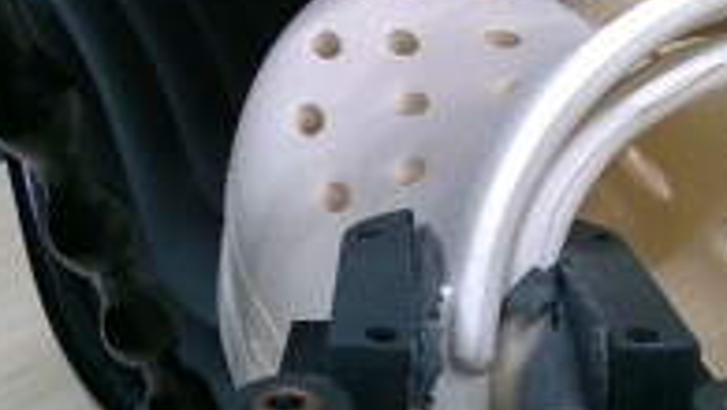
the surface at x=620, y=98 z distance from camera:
10 cm
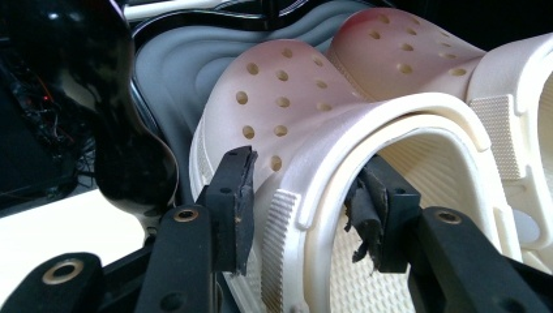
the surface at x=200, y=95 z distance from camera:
24 cm
